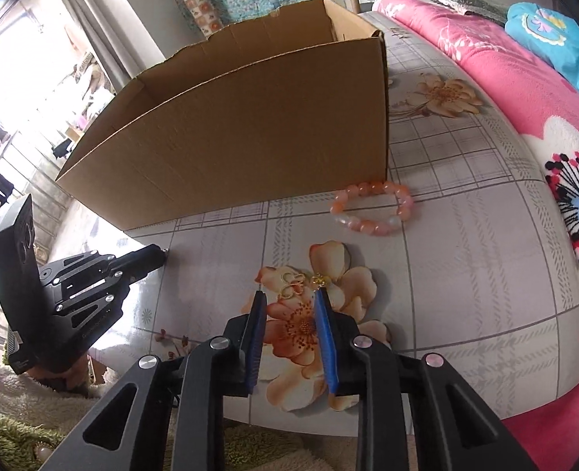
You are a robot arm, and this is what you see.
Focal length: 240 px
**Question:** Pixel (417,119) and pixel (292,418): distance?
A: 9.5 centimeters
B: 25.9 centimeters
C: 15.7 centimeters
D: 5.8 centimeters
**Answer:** B

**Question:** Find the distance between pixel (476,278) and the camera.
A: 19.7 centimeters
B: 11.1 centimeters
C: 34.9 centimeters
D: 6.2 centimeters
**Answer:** B

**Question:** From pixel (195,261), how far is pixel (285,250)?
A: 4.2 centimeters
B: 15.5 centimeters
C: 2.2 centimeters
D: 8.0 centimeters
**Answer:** D

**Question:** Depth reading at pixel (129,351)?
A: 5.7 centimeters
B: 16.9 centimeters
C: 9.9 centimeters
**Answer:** B

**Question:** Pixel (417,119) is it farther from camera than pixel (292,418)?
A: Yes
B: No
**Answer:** A

